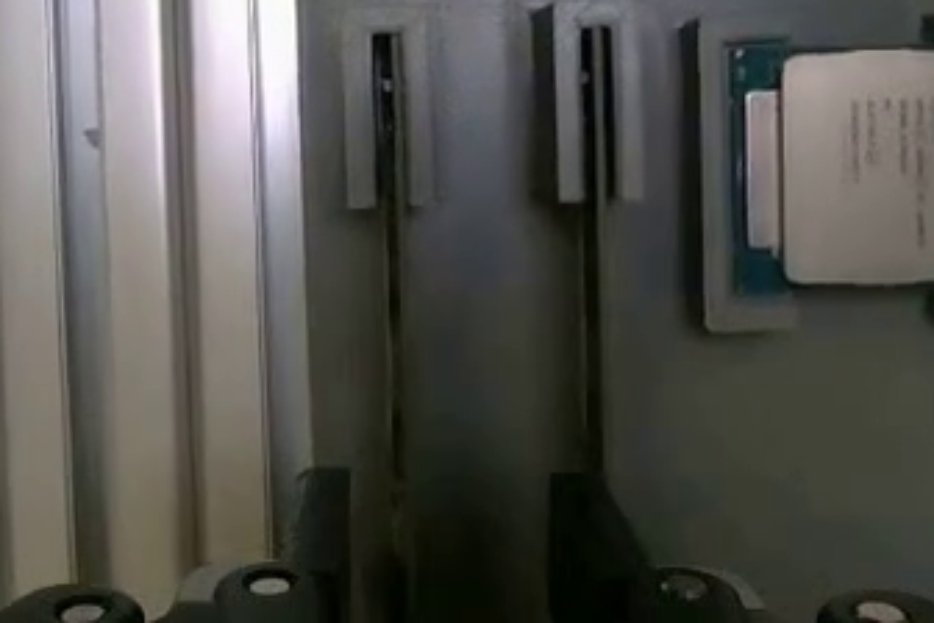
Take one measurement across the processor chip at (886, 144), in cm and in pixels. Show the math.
True span ≈ 4.2 cm
Edges: (886, 51), (886, 285)
Apparent span = 285 - 51 = 234 px
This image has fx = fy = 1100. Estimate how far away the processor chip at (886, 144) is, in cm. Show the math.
Distance = focal length × true span / apparent span = 1100 × 4.2 / 234 = 19.7 cm
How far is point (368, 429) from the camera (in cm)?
21.2
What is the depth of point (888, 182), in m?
0.196
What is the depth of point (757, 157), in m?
0.197
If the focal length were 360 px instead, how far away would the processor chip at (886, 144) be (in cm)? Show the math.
Distance = focal length × true span / apparent span = 360 × 4.2 / 234 = 6.5 cm
